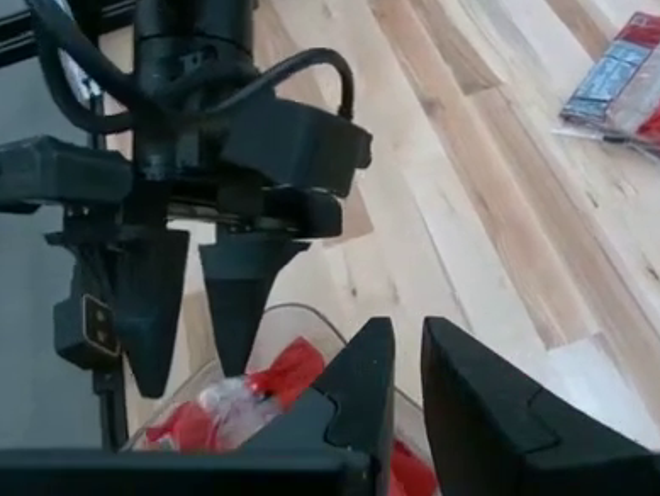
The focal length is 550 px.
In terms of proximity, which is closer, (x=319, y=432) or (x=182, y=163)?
(x=319, y=432)

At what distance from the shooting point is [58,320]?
42.6cm

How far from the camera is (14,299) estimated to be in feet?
5.225

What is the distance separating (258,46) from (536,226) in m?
0.373

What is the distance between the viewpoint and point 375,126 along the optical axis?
533mm

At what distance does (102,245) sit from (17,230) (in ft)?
5.666

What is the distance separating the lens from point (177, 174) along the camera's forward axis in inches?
9.03

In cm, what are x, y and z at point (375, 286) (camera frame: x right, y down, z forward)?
(3.8, 3.1, 44.6)

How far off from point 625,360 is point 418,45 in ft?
1.236

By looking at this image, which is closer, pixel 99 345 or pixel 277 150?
pixel 277 150

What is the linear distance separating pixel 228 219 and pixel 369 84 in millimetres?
338

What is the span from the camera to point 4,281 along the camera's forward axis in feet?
5.353

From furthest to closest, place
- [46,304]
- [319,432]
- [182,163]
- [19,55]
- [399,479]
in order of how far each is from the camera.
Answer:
[46,304] > [19,55] > [399,479] > [182,163] > [319,432]

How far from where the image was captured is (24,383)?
57.04 inches

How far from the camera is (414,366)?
0.405 meters

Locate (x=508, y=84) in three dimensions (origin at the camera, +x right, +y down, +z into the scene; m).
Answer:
(0.176, -0.161, 0.530)

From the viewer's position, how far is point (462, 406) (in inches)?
3.03

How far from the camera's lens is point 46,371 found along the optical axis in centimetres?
145.5

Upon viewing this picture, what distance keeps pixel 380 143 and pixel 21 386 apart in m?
1.332

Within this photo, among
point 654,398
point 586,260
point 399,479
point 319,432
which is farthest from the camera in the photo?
point 586,260

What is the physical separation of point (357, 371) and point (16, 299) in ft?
5.779

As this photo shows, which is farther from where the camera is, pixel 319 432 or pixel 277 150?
pixel 277 150

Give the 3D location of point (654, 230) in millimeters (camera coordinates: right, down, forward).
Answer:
(260, -14, 425)
